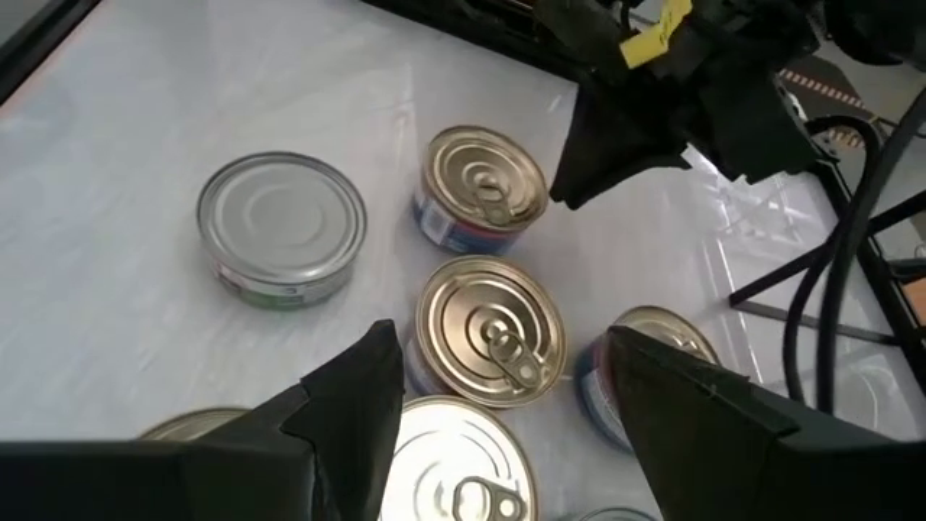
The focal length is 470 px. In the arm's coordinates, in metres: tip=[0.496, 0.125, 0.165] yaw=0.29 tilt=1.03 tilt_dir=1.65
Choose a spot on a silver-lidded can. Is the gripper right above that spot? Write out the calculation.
Silver-lidded can: at (279, 229)
Going straight down, the gripper lands at: (404, 458)
Error right in the picture ≈ -0.076 m
Error up in the picture ≈ 0.109 m
Picture right, in the arm's axes = (cos(yaw), sin(yaw)) = (cos(0.29), sin(0.29)) = (0.958, 0.286)
Picture up, in the arm's axes = (-sin(yaw), cos(yaw)) = (-0.286, 0.958)
Move = error right · picture right + error up · picture up = -0.076 · (0.958, 0.286) + 0.109 · (-0.286, 0.958) = (-0.104, 0.083) m
Goal = tip + move = (0.496, 0.125) + (-0.104, 0.083) = (0.392, 0.208) m
Length of the move = √((-0.104)² + 0.083²) = 0.133 m
Lined up (within 0.02 m)? 0.133 ≥ 0.02, so no
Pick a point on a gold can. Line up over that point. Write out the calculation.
Gold can: at (489, 332)
Going straight down, the gripper lands at: (404, 458)
Error right in the picture ≈ 0.041 m
Error up in the picture ≈ 0.066 m
Picture right, in the arm's axes = (cos(yaw), sin(yaw)) = (cos(0.29), sin(0.29)) = (0.958, 0.286)
Picture up, in the arm's axes = (-sin(yaw), cos(yaw)) = (-0.286, 0.958)
Move = error right · picture right + error up · picture up = 0.041 · (0.958, 0.286) + 0.066 · (-0.286, 0.958) = (0.020, 0.075) m
Goal = tip + move = (0.496, 0.125) + (0.020, 0.075) = (0.516, 0.200) m
Length of the move = √(0.020² + 0.075²) = 0.078 m
Lined up already (within 0.02 m)? 0.078 ≥ 0.02, so no
